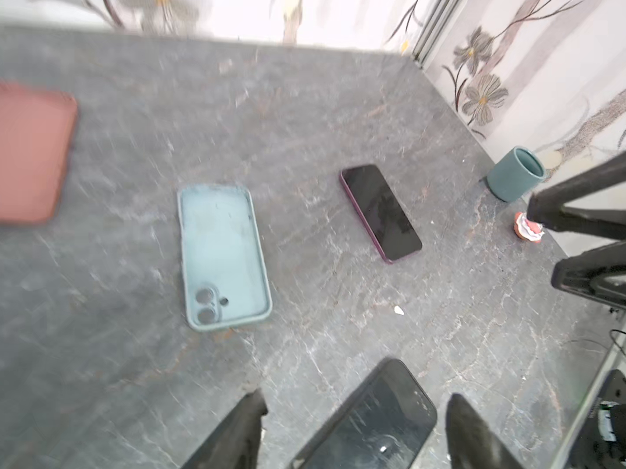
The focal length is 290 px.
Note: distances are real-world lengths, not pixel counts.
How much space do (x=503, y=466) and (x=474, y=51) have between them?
82.6cm

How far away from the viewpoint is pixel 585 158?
52.4cm

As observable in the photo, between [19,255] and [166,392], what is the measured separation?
15.9 centimetres

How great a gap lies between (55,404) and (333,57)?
23.90 inches

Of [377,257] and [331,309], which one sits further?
[377,257]

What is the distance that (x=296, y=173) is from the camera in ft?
1.328

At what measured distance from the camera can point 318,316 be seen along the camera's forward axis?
0.316 meters

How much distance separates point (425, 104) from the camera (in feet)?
2.020

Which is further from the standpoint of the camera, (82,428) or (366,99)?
(366,99)

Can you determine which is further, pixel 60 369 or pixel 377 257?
pixel 377 257

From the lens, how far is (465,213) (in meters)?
0.479

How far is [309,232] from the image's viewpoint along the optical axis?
36.5 centimetres

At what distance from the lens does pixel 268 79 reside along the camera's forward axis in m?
0.485

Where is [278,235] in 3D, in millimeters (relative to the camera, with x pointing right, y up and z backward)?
(-37, -1, -350)

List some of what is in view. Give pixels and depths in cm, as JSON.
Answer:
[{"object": "purple phone", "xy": [379, 212], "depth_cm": 40.7}]

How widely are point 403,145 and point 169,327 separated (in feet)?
1.435

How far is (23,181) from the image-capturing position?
29.9 centimetres

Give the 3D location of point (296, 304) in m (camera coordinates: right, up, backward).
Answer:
(-0.015, -0.070, -0.315)
